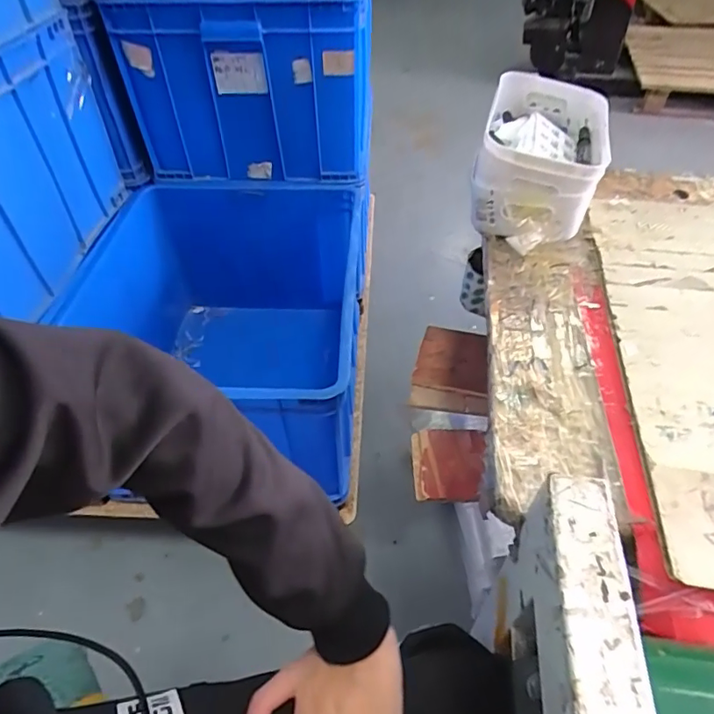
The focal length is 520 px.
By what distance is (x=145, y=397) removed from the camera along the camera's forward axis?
274 mm

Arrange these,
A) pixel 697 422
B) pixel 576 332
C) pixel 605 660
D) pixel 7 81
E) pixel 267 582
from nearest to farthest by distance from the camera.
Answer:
1. pixel 605 660
2. pixel 267 582
3. pixel 697 422
4. pixel 576 332
5. pixel 7 81

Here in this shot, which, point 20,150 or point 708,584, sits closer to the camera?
point 708,584

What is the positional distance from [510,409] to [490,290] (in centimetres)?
17.6

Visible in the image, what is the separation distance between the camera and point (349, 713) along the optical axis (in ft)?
1.23

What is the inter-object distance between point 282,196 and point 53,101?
0.45 m

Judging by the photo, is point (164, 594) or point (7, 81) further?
point (164, 594)

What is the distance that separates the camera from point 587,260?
2.031 feet

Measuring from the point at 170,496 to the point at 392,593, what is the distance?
0.82 metres

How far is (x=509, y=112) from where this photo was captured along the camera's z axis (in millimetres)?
700

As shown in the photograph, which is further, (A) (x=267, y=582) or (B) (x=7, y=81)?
(B) (x=7, y=81)

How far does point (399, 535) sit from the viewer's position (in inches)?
42.56

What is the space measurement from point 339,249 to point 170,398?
3.296ft

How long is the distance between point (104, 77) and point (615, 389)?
1111mm

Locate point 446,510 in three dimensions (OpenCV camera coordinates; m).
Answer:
(0.185, 0.315, 1.062)

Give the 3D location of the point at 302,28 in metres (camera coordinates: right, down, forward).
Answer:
(-0.096, -0.576, 0.903)

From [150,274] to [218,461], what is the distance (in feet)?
3.81

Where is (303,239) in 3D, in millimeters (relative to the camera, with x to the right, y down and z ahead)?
(-130, -284, 1241)

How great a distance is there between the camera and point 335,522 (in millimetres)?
373

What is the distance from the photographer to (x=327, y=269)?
1293mm

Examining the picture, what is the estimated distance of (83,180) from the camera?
3.271 ft

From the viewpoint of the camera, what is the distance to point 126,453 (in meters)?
0.27

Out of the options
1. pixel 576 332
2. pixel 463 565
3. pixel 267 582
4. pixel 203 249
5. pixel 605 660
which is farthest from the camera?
pixel 203 249
